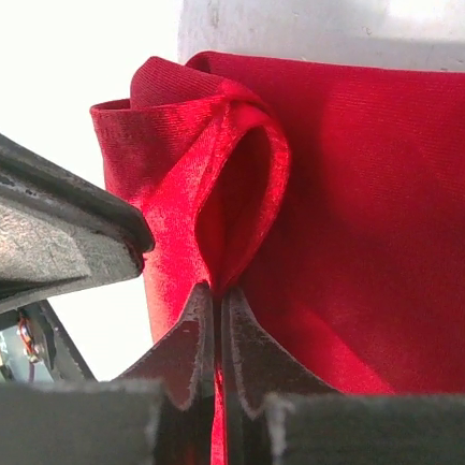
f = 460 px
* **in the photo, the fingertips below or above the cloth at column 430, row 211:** below
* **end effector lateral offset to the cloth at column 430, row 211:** right: 4.5 cm
